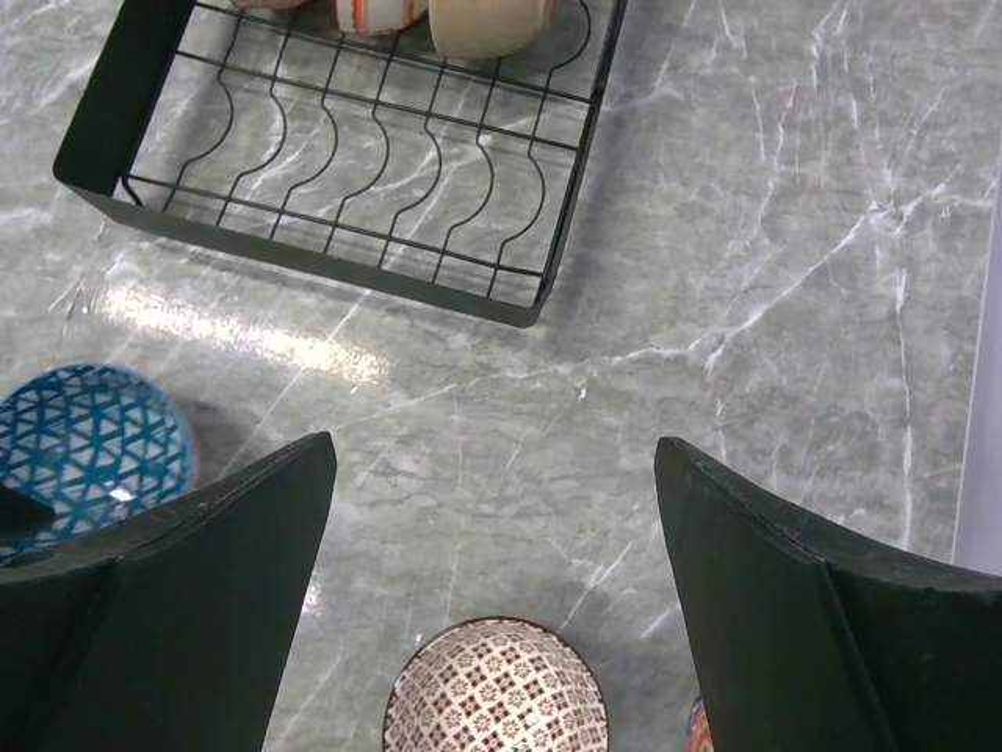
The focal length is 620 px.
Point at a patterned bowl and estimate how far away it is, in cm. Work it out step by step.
Location: (495, 685)
Edges: (395, 684), (597, 684)
Span in the image = 597 - 395 = 202 px
Real span ≈ 10.4 cm
Distance from the camera = focal length * real span / span in the image = 620 * 10.4 / 202 = 31.9 cm
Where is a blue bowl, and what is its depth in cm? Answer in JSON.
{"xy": [96, 442], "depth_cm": 36.4}
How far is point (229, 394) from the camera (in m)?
0.393
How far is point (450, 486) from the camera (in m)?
0.390
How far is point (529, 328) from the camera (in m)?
0.409
